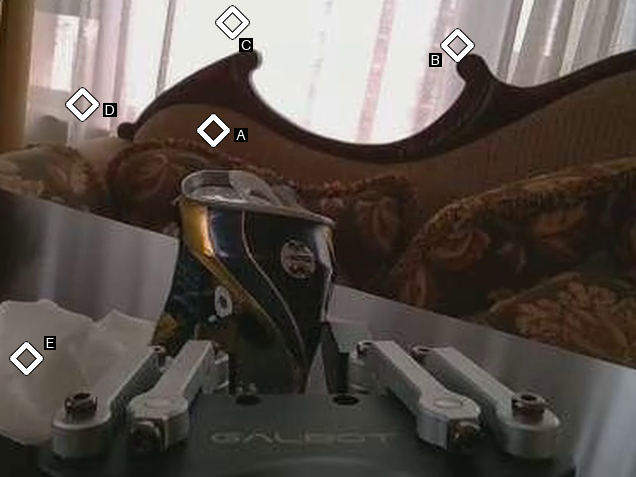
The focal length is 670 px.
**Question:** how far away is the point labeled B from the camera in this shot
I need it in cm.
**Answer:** 209 cm

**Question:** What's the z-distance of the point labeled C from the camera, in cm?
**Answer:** 225 cm

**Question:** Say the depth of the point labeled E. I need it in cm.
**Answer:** 23 cm

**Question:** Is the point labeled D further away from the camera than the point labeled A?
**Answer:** Yes

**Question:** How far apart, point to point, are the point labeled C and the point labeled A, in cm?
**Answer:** 76 cm

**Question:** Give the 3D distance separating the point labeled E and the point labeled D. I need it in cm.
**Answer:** 248 cm

